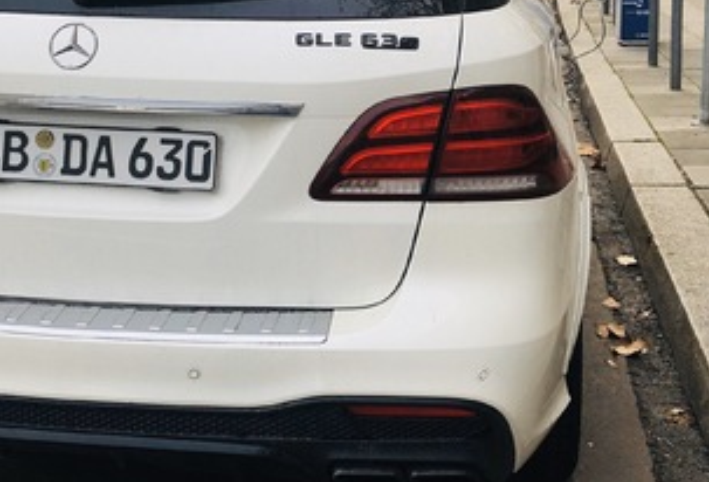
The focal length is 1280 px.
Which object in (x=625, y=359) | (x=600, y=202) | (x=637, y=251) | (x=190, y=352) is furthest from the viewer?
(x=600, y=202)

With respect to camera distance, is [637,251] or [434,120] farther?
[637,251]

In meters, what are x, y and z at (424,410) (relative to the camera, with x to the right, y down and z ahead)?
(0.14, 0.33, 2.52)

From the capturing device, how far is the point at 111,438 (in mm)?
2543

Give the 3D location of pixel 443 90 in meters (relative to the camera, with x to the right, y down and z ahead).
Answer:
(0.17, -0.30, 2.50)

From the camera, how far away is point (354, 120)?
2468 mm

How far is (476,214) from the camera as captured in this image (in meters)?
2.55

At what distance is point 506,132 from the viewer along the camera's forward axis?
2.57 m

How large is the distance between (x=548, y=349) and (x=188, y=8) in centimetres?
101

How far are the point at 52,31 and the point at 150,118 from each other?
27cm

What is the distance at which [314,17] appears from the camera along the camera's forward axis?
8.25ft

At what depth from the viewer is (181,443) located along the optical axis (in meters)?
2.53

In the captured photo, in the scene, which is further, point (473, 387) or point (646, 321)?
point (646, 321)

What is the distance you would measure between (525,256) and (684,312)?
1917 mm

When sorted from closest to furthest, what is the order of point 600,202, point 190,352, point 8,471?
point 190,352 < point 8,471 < point 600,202

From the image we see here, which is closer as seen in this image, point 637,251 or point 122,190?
point 122,190

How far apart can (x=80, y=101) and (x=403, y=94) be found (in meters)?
0.63

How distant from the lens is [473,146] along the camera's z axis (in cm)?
253

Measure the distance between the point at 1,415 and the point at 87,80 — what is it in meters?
0.69

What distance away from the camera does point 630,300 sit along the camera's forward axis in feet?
16.9

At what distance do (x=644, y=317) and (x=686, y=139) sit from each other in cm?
268

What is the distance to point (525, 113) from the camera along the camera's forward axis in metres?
2.61

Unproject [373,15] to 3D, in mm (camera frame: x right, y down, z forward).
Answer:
(38, -452, 2537)
